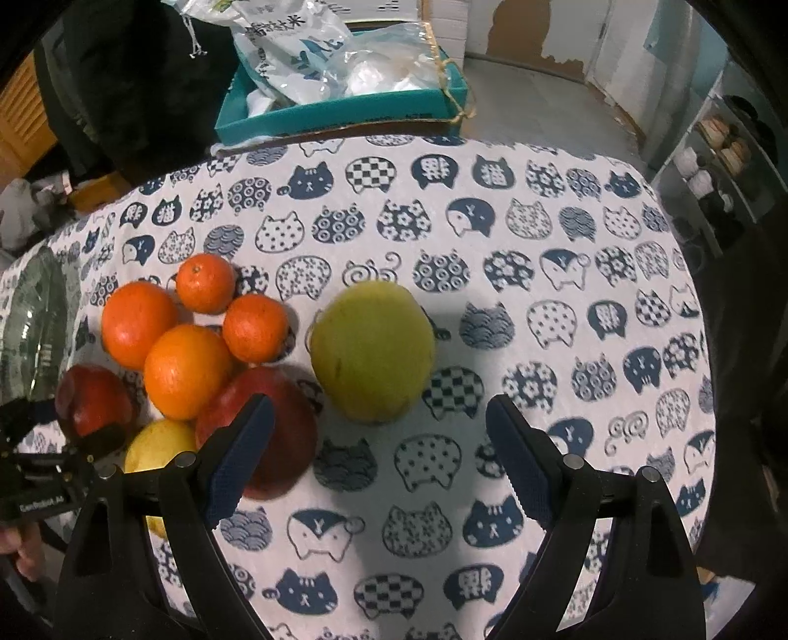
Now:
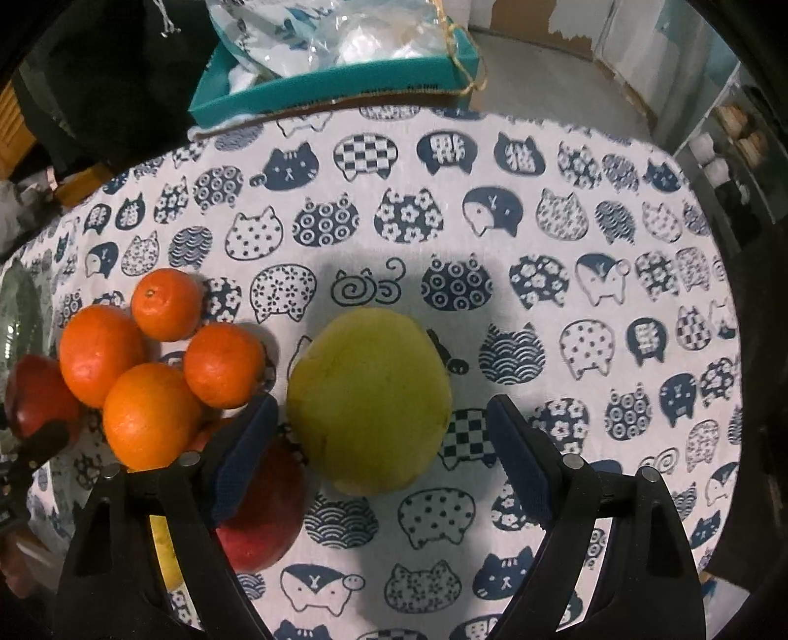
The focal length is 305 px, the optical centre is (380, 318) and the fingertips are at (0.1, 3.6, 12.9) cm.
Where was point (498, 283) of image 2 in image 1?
[475, 272]
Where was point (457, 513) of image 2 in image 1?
[445, 459]
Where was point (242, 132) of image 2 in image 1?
[269, 151]
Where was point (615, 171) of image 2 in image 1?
[578, 182]
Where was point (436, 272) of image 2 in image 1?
[424, 263]
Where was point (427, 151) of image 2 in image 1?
[418, 171]
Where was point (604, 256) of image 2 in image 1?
[566, 251]
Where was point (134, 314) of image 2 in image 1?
[177, 288]
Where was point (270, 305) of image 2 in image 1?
[292, 287]
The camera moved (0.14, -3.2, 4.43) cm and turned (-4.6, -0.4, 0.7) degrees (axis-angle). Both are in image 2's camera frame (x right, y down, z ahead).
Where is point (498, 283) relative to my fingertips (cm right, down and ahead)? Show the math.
In image 1: (475, 272)
Lens distortion: small
Corrected for the turn = (475, 272) rotated by (4.6, 0.4, -0.7) degrees = (478, 245)
Disparity in y = 245 - 283 = -38 px
Pixels from centre = 245 - 318 = -73 px
Depth = (focal length * move down - pixels from centre * move ahead) / disparity = (305 * (-3.2) - (-73) * 4.43) / (-38) = (-976 - (-323.39)) / (-38) = -652.61 / (-38) = 17.2 cm
Right of the camera ≈ 7.1 cm
Down from the camera ≈ -2.1 cm
Offset = (right, down, depth) - fingertips = (7.1, -2.1, 17.2) - (0.1, 3.6, 12.9) = (7.0, -5.7, 4.3) cm
Between the fingers? no
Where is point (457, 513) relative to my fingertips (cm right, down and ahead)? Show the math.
In image 1: (445, 459)
Lens distortion: too large to triangulate
Depth by eye ≈ 13.6 cm
Right of the camera ≈ 4.1 cm
Down from the camera ≈ 10.5 cm
Offset = (right, down, depth) - fingertips = (4.1, 10.5, 13.6) - (0.1, 3.6, 12.9) = (4.0, 6.9, 0.7) cm
Between the fingers? no
